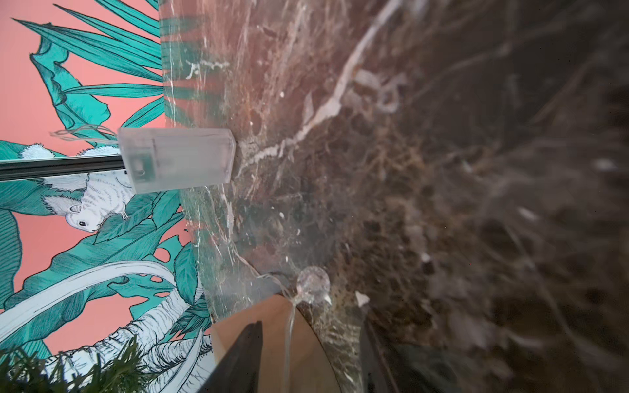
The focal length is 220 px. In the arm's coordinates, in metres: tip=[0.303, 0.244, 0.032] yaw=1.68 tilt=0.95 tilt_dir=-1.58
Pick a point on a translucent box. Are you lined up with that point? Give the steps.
Translucent box: at (173, 159)
Spot straight below the gripper: (347, 305)
Gap right in the image ≈ -0.144 m
Gap up in the image ≈ 0.048 m
Image right, in the arm's axes = (cos(yaw), sin(yaw)) = (cos(1.68), sin(1.68)) = (-0.109, 0.994)
Image up, in the arm's axes = (-sin(yaw), cos(yaw)) = (-0.994, -0.109)
Move = gap right × image right + gap up × image up = -0.144 × (-0.109, 0.994) + 0.048 × (-0.994, -0.109) = (-0.032, -0.148) m
Goal = tip + move = (0.303, 0.244) + (-0.032, -0.148) = (0.271, 0.096) m
Distance to move = √((-0.032)² + (-0.148)²) = 0.151 m
Lined up (within 0.02 m)? 0.151 ≥ 0.02, so no
